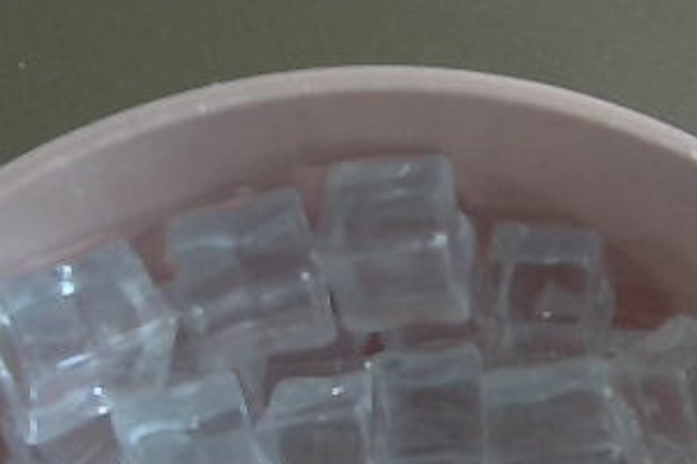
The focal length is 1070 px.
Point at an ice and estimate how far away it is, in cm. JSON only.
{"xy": [79, 331], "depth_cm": 16.5}
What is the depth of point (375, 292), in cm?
17.8
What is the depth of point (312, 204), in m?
0.175
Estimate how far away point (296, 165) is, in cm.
16.8
